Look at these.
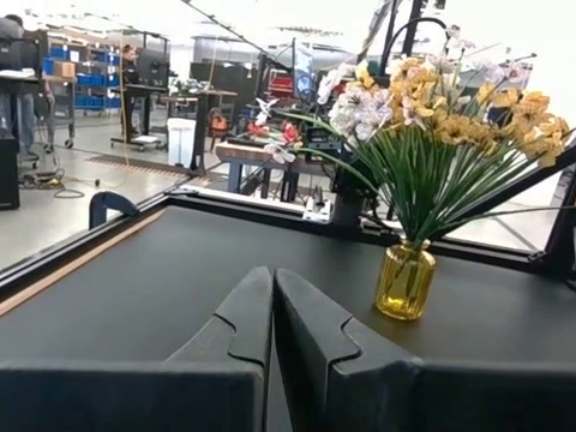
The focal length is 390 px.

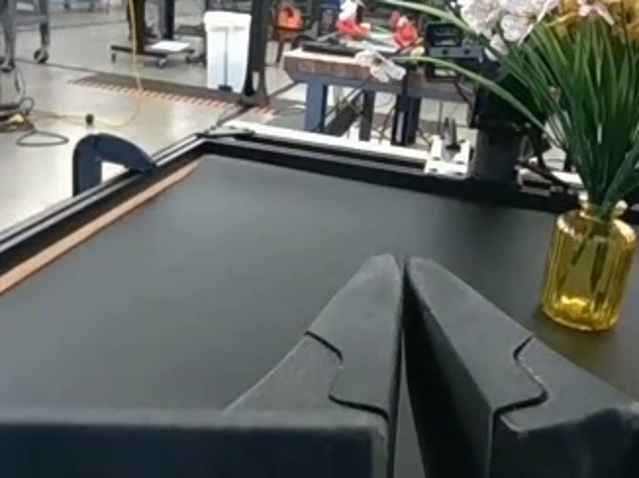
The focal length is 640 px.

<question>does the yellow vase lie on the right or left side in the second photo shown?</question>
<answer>right</answer>
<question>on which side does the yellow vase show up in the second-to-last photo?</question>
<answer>right</answer>
